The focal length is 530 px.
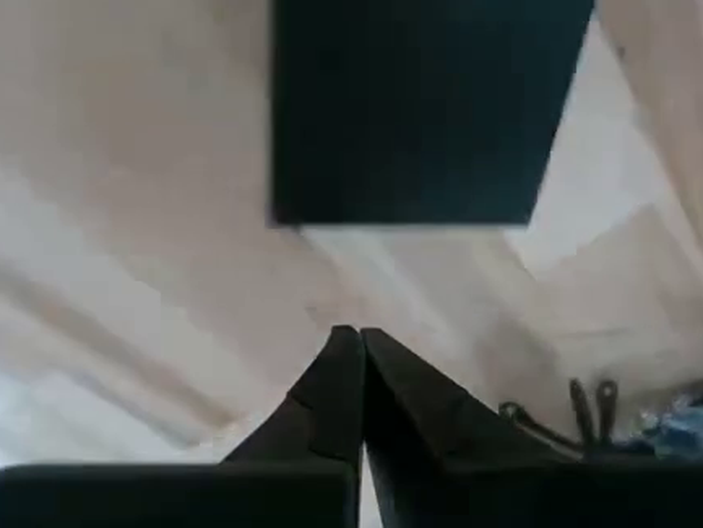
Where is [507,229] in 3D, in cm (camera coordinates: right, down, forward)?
(4.0, -0.9, 13.9)

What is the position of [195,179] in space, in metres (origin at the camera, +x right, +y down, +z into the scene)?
(-0.037, -0.020, 0.123)

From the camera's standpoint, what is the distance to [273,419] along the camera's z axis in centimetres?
6.6

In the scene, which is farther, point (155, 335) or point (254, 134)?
point (155, 335)

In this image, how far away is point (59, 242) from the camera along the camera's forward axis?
0.13m

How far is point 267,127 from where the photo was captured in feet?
0.39

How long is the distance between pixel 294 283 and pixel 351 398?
0.230 ft

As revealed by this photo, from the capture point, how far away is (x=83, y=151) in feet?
0.38

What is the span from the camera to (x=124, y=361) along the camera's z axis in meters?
0.15

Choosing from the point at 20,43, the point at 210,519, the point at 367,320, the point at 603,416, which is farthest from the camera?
the point at 603,416

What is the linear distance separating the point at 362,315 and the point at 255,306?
0.03 meters

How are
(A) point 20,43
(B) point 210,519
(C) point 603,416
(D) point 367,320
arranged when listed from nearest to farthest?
1. (B) point 210,519
2. (A) point 20,43
3. (D) point 367,320
4. (C) point 603,416

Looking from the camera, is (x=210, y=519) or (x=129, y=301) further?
(x=129, y=301)

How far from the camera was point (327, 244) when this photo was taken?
5.33 inches

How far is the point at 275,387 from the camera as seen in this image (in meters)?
0.15

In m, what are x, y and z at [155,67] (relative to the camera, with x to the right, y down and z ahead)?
(-0.043, -0.043, 0.111)

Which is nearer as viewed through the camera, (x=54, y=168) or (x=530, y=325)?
(x=54, y=168)

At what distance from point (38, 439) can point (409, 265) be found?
126mm

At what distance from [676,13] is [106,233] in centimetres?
14.1

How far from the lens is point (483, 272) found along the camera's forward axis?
14.5cm

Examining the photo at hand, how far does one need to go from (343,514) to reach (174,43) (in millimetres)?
104

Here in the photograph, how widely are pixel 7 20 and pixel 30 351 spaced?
0.09 m

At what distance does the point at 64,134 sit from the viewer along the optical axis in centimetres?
11.5
